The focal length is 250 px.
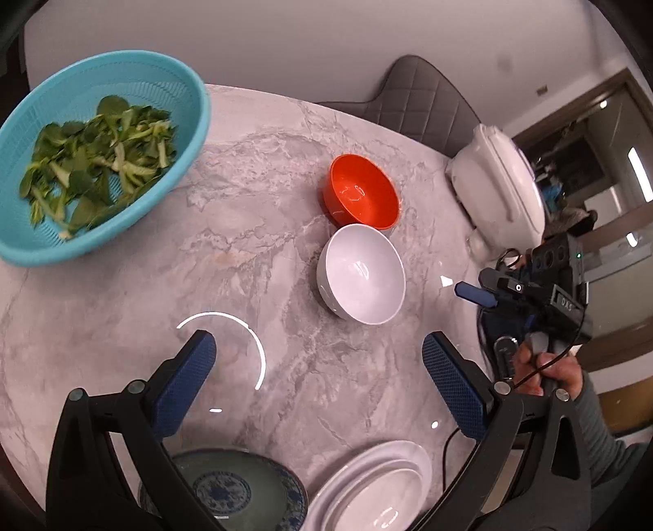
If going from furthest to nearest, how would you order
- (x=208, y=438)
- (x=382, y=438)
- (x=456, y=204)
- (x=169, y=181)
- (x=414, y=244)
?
1. (x=456, y=204)
2. (x=414, y=244)
3. (x=382, y=438)
4. (x=208, y=438)
5. (x=169, y=181)

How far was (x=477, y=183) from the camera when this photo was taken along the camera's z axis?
470 millimetres

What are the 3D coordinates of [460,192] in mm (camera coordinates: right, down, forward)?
(345, -171, 525)

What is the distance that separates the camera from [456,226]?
51.2 cm

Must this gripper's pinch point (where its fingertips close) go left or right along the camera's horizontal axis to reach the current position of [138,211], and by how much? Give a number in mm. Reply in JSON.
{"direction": "left", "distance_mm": 113}

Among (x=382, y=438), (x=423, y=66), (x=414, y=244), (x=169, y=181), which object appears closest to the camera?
(x=169, y=181)

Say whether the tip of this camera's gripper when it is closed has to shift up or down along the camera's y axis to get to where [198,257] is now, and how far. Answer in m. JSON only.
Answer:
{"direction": "up", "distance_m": 0.041}

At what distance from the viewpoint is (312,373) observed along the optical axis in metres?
0.25

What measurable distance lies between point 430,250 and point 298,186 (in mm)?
261

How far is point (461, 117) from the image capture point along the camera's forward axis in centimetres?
67.8

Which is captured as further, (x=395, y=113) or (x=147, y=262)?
(x=395, y=113)

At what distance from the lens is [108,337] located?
16.2 cm

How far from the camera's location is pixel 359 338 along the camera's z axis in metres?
0.29

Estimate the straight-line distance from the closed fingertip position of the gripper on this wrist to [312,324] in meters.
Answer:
0.14

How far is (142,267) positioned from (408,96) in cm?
95.6

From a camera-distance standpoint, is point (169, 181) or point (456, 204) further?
point (456, 204)

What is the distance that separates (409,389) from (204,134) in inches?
14.98

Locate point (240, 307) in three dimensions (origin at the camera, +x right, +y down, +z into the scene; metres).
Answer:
(-0.075, 0.042, 0.236)

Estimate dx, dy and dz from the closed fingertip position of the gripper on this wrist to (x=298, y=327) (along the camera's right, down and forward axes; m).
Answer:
(-0.019, 0.032, 0.129)

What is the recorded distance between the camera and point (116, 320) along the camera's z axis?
0.17 meters

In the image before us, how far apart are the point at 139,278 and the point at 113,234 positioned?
8.8cm

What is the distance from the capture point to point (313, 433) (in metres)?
0.23

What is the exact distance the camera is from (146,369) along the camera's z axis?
0.566 feet

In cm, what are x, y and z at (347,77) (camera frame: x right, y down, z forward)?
(10.8, -67.2, 73.5)

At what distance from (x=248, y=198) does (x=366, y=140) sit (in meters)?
0.28

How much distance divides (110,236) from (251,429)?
8.09 inches

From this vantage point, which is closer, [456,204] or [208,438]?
[208,438]
